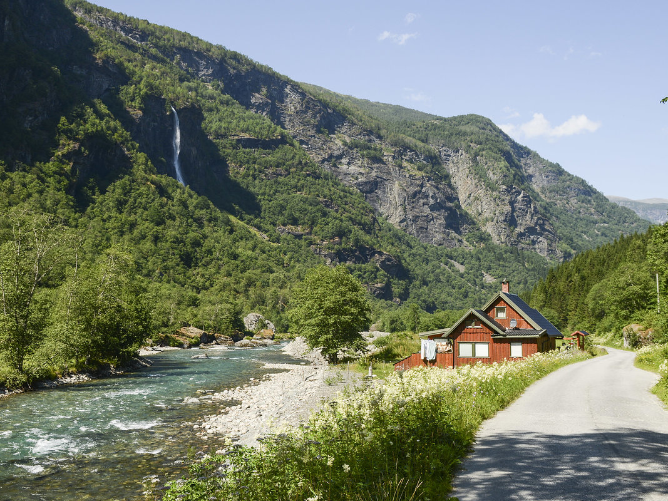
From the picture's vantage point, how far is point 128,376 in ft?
138

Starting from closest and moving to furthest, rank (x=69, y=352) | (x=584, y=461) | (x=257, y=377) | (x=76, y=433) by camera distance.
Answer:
(x=584, y=461)
(x=76, y=433)
(x=69, y=352)
(x=257, y=377)

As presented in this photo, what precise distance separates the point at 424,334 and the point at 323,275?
16.8 m

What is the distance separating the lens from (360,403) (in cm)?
1114

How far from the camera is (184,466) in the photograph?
16630 millimetres

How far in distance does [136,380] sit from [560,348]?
43.7 m

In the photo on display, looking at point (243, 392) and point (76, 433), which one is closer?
point (76, 433)

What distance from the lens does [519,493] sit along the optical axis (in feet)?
24.5

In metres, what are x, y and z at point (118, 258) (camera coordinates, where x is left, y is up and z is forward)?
(22.49, -0.88, 47.11)

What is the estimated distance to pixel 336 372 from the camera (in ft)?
131

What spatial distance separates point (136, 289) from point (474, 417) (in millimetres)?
56505

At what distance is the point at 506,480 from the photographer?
8203mm

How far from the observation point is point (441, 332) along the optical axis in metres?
41.0

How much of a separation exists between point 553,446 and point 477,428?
2544 mm

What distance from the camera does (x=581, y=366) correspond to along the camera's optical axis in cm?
3430

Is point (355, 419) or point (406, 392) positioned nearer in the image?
point (355, 419)

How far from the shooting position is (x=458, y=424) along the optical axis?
1180 centimetres

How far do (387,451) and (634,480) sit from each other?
14.6ft

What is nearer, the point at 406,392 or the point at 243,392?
the point at 406,392

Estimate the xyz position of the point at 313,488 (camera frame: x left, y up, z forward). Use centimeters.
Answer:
(33, -397, 746)

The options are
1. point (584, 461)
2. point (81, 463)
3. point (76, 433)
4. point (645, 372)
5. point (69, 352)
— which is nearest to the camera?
point (584, 461)

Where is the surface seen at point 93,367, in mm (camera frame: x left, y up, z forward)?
(21559, -10484, 40621)

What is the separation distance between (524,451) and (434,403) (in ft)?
8.16
